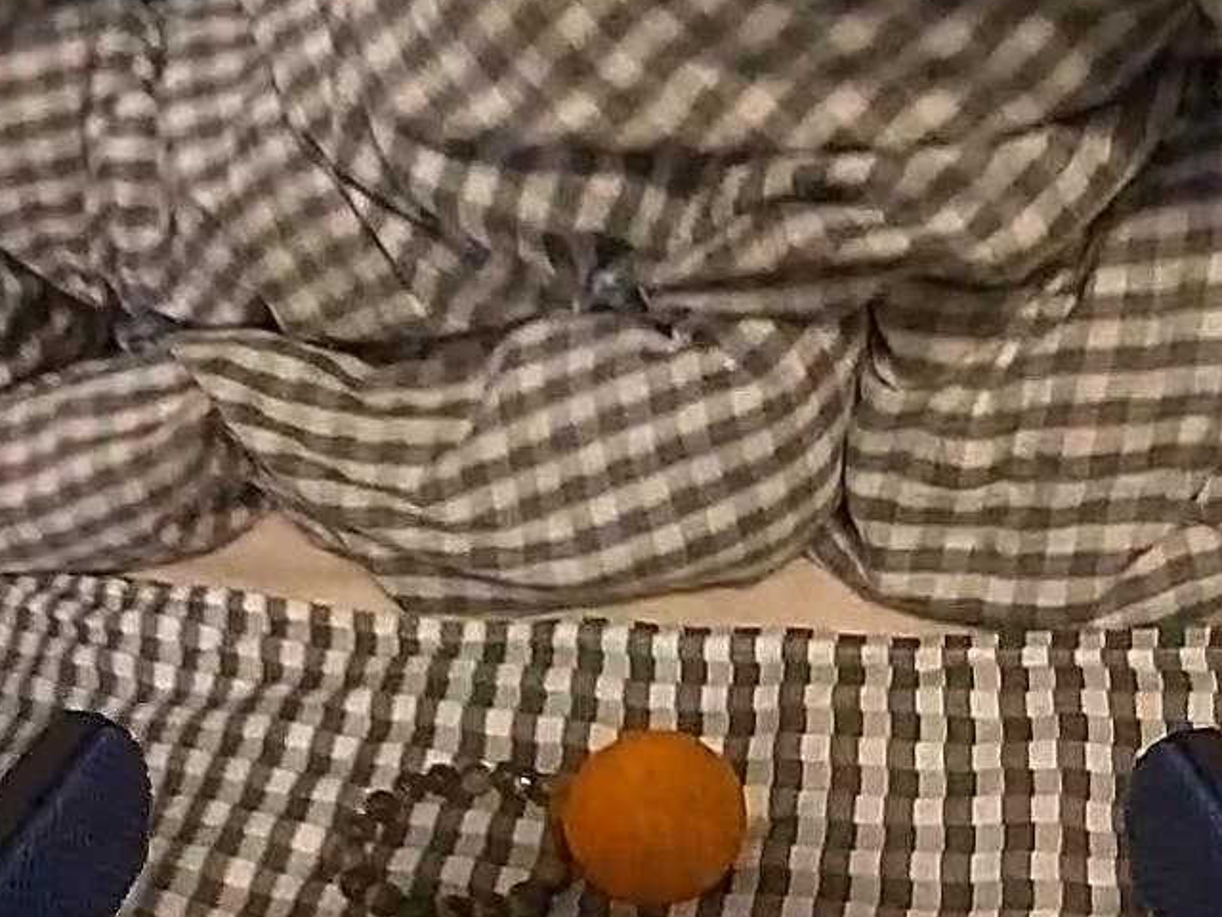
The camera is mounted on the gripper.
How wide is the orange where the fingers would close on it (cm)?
The span of the orange from edge to edge is 5.8 cm.
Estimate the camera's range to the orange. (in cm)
From where the picture was taken, the orange is about 33.2 cm away.
